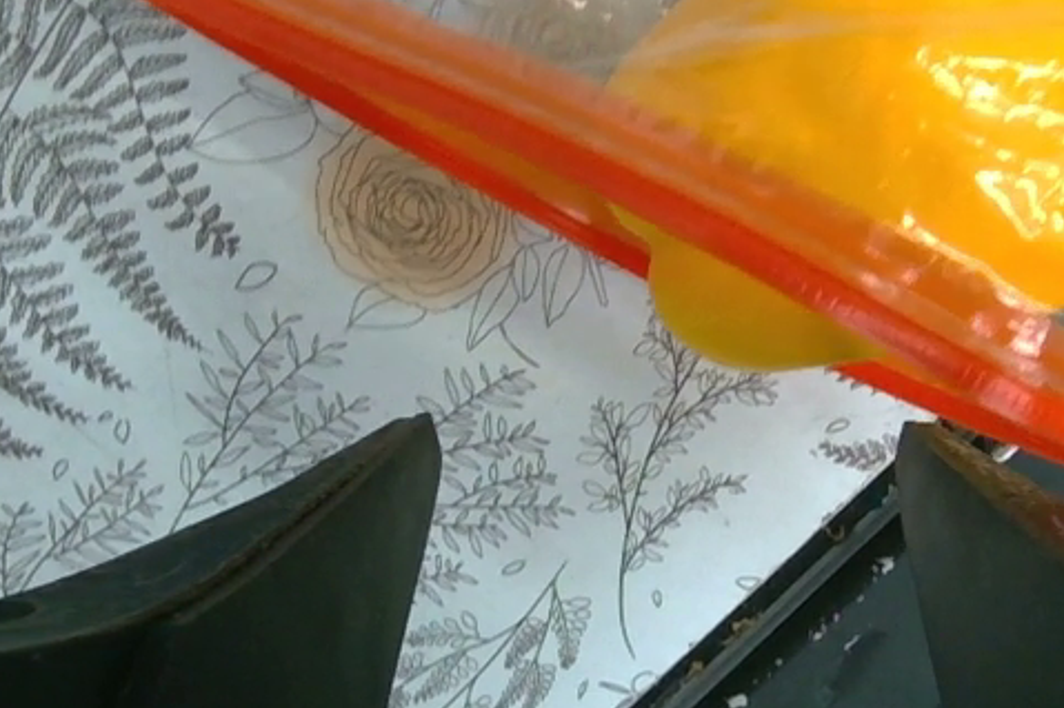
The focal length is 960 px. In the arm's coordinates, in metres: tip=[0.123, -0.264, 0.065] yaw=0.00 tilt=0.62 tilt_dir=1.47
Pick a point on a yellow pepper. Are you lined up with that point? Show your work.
Yellow pepper: pixel (898, 56)
Where the gripper would land if lowered vertically: (648, 344)
Offset right in the picture ≈ 0.031 m
Offset up in the picture ≈ 0.058 m
Picture right, in the arm's axes = (cos(yaw), sin(yaw)) = (cos(0.00), sin(0.00)) = (1.000, 0.000)
Picture up, in the arm's axes = (-sin(yaw), cos(yaw)) = (0.000, 1.000)
Move = offset right × picture right + offset up × picture up = 0.031 × (1.000, 0.000) + 0.058 × (0.000, 1.000) = (0.031, 0.058) m
Goal = tip + move = (0.123, -0.264) + (0.031, 0.058) = (0.154, -0.206) m
Length of the move = √(0.031² + 0.058²) = 0.066 m
Lined up (within 0.02 m)? 0.066 ≥ 0.02, so no
